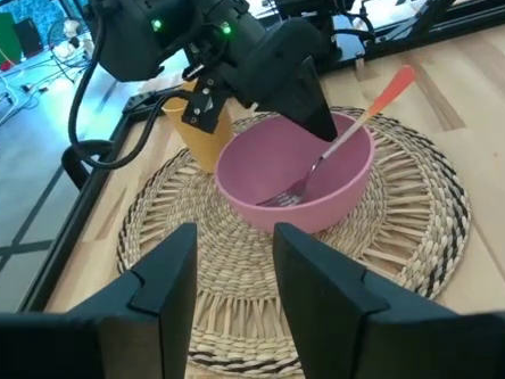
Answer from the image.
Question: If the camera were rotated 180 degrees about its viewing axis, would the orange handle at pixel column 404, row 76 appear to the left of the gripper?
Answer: Yes.

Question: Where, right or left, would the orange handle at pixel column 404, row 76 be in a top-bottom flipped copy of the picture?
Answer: Right.

